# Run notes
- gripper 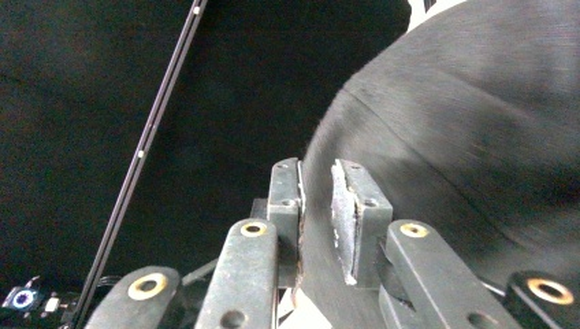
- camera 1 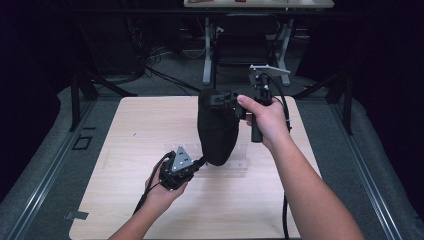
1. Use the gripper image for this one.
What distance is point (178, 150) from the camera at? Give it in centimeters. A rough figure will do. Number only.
117
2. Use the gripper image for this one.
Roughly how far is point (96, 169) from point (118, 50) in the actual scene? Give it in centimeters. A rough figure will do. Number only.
43
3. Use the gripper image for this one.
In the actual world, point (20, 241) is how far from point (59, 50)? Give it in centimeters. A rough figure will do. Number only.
69
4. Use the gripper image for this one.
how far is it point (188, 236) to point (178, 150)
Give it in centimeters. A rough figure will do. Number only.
38
